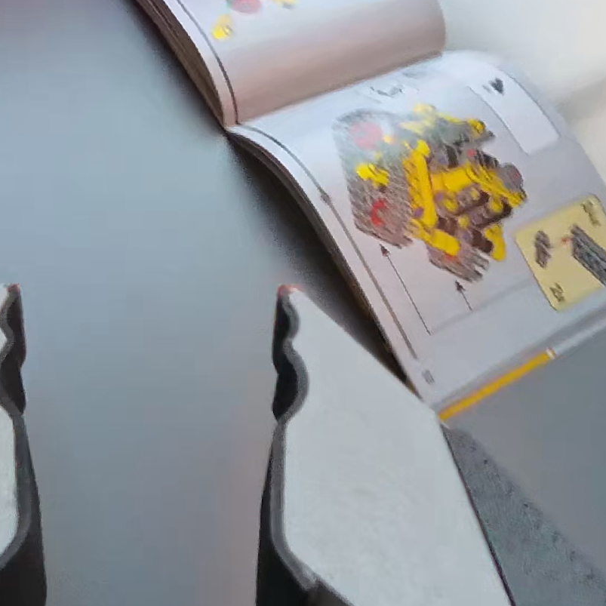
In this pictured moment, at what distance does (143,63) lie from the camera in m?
0.22

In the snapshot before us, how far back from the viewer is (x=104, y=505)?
0.15m

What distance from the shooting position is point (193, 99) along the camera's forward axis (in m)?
0.22

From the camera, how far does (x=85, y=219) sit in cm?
18.3

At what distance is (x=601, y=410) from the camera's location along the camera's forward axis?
0.21 metres

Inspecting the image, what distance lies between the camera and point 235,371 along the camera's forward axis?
0.18 m
